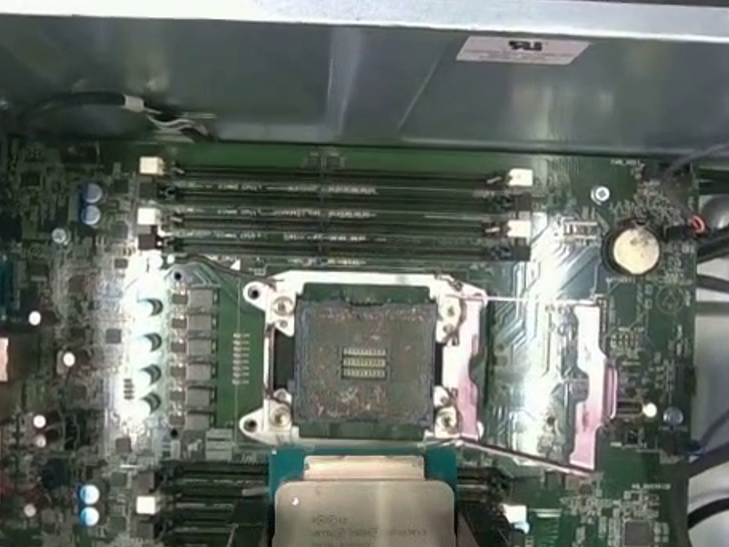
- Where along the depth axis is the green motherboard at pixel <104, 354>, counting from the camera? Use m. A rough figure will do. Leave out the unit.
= 0.26
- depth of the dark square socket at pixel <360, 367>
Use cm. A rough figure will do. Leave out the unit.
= 27
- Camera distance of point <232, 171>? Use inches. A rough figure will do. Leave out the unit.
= 10
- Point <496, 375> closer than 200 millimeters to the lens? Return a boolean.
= false
